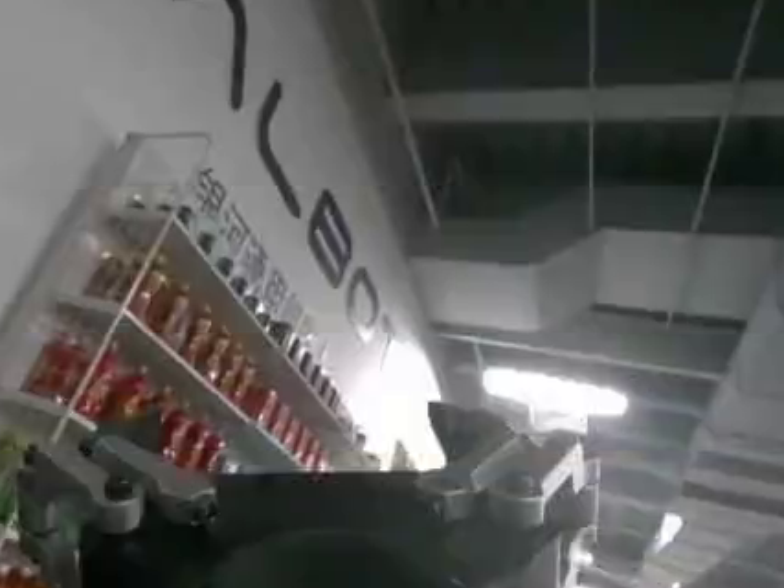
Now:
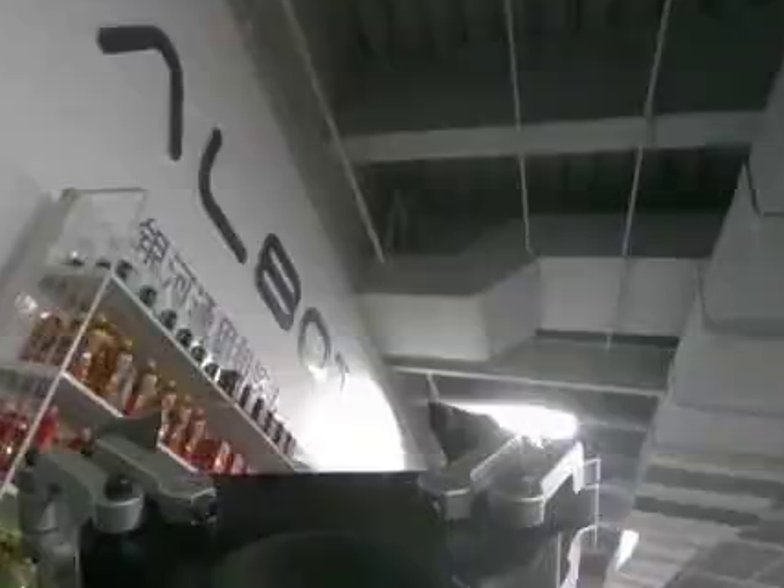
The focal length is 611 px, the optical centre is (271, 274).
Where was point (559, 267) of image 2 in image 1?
[622, 240]
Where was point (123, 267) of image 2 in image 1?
[184, 212]
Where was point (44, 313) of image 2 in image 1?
[106, 253]
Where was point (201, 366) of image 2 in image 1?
[253, 315]
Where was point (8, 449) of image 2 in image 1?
[72, 377]
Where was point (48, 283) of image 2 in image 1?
[111, 224]
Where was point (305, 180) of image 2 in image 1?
[363, 138]
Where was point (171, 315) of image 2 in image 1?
[227, 262]
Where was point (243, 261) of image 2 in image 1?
[297, 216]
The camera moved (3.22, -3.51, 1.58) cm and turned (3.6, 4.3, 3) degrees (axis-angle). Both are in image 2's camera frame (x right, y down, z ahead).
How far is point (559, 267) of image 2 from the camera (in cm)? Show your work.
Same point in image 1: (622, 240)
Lens distortion: small
Without the rotation = (622, 240) rotated by (-3.6, -4.3, -3) degrees = (562, 263)
Disparity in y = 263 − 267 = -4 px, too small to triangulate
Estimated depth ≈ 455.3 cm
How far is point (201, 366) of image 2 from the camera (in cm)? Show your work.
Same point in image 1: (253, 315)
Lens distortion: small
Without the rotation = (253, 315) rotated by (-3.6, -4.3, -3) degrees = (210, 356)
Disparity in y = 356 − 366 = -10 px
Pixels from centre = 356 − 274 = 82 px
Depth = (focal length × move down − pixels from centre × move ahead) / disparity = (611 × (-3.51) − 82 × 1.58) / (-10) = (-2144.61 − 129.56) / (-10) = -2274.17 / (-10) = 227.4 cm
